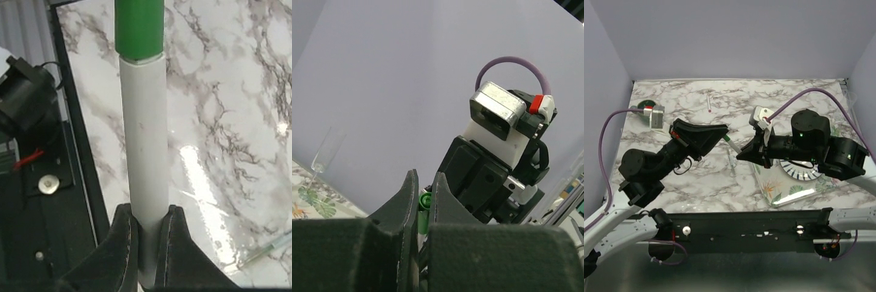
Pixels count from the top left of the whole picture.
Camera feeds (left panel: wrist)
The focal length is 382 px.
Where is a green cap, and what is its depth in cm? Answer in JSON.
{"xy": [140, 3], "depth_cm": 9.0}
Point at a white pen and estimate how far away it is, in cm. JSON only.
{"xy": [145, 143], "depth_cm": 11.0}
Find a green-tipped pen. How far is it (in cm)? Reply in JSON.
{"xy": [285, 238], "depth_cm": 50.7}
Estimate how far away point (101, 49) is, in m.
0.642
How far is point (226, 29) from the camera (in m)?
0.648
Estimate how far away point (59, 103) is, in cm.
60.5
